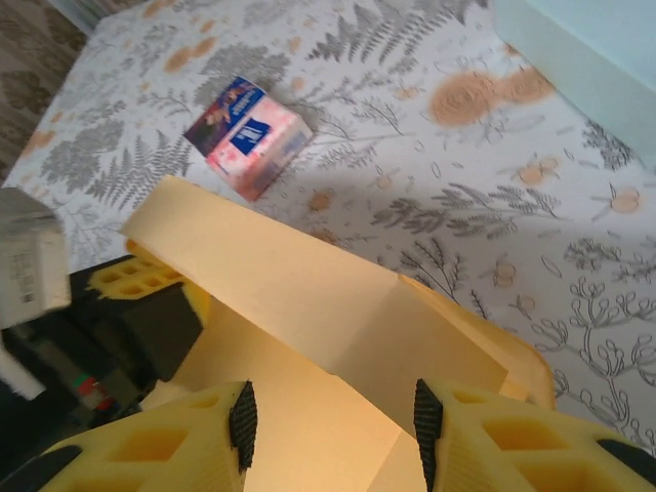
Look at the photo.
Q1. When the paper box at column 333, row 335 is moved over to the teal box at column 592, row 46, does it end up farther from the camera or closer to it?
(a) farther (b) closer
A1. (a) farther

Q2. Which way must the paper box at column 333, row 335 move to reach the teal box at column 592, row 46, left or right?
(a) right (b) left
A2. (a) right

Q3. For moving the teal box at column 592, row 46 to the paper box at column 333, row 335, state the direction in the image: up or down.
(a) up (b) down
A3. (b) down

